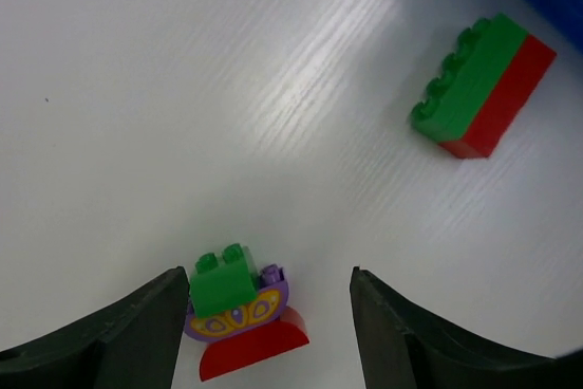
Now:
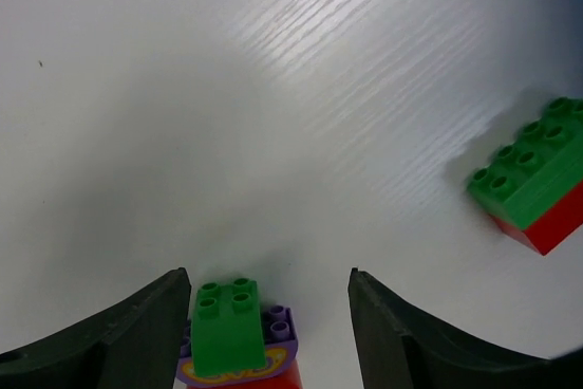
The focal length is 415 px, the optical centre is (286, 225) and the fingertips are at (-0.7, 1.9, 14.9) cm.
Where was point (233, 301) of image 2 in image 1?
[226, 253]
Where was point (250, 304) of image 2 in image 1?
[239, 254]
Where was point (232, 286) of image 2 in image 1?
[226, 248]
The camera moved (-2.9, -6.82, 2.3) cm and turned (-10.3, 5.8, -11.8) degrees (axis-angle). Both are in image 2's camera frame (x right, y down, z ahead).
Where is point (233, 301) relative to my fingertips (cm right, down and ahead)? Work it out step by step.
Same point in image 1: (226, 253)
Lens distortion: small
With the camera's turn undone = (226, 253) rotated by (10.3, -5.8, 11.8) degrees = (185, 161)
Shift in y = 161 - 301 = -140 px
Pixels from centre = 161 - 225 = -64 px
Depth = (focal length × move down - pixels from centre × move ahead) / shift = (415 × (-6.82) - (-64) × 2.3) / (-140) = (-2830.3 - (-147.2)) / (-140) = -2683.1 / (-140) = 19.2 cm
Right of the camera = (x - centre x) × depth / focal length = (233 - 286) × 19.2 / 415 = -2.5 cm
Down from the camera = (y - centre y) × depth / focal length = (301 - 225) × 19.2 / 415 = 3.5 cm
From the fingertips = (right, down, depth) - fingertips = (-2.5, 3.5, 19.2) - (-0.7, 1.9, 14.9) = (-1.8, 1.6, 4.3) cm
Would closing now pinch that exact spot? no
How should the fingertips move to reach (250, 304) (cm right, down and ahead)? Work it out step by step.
Same point in image 1: (239, 254)
Lens distortion: small
With the camera's turn undone = (239, 254) rotated by (10.3, -5.8, 11.8) degrees = (198, 165)
Shift in y = 165 - 304 = -139 px
Pixels from centre = 165 - 225 = -60 px
Depth = (focal length × move down - pixels from centre × move ahead) / shift = (415 × (-6.82) - (-60) × 2.3) / (-139) = (-2830.3 - (-138)) / (-139) = -2692.3 / (-139) = 19.4 cm
Right of the camera = (x - centre x) × depth / focal length = (250 - 286) × 19.4 / 415 = -1.7 cm
Down from the camera = (y - centre y) × depth / focal length = (304 - 225) × 19.4 / 415 = 3.7 cm
From the fingertips = (right, down, depth) - fingertips = (-1.7, 3.7, 19.4) - (-0.7, 1.9, 14.9) = (-1.0, 1.8, 4.5) cm
Would closing now pinch that exact spot? no
